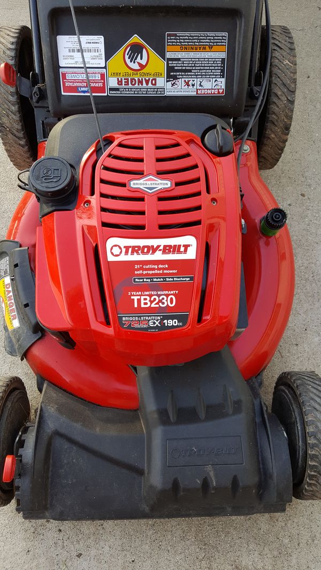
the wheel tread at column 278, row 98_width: 5.6 cm
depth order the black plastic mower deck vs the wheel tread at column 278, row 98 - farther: The wheel tread
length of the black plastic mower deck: 45.2 cm
